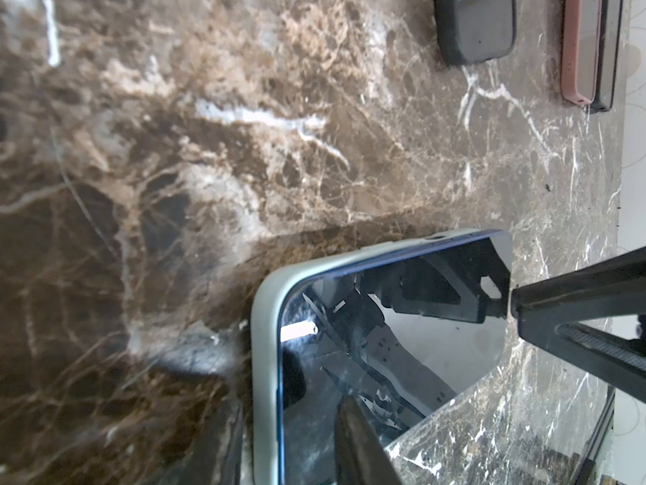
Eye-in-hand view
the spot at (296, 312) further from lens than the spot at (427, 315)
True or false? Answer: false
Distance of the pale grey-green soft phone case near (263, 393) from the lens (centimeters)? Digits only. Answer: 9.4
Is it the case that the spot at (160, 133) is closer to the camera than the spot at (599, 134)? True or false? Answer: true
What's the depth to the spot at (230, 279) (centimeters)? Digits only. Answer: 9.4
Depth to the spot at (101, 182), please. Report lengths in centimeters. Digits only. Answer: 6.9
